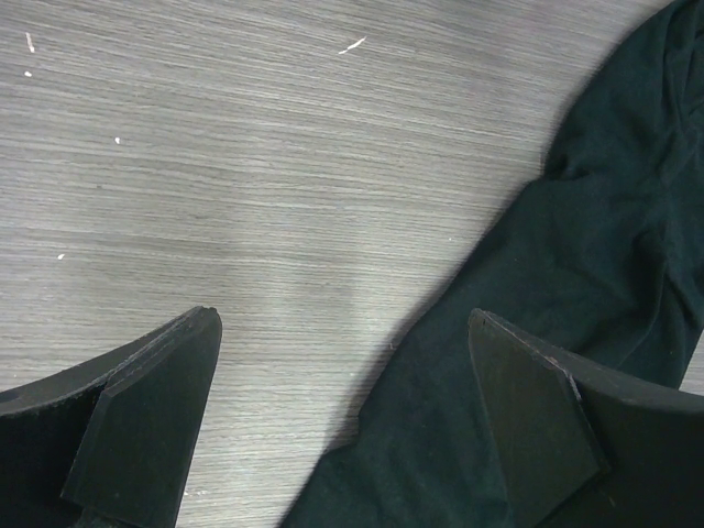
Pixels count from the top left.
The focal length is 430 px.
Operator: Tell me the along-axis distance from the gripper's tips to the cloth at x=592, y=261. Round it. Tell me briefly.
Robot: Along the gripper's pointing direction, the cloth at x=592, y=261 lies ahead of the fingertips by 5in.
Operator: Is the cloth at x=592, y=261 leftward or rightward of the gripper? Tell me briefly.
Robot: To center on the cloth at x=592, y=261, the arm must translate right.
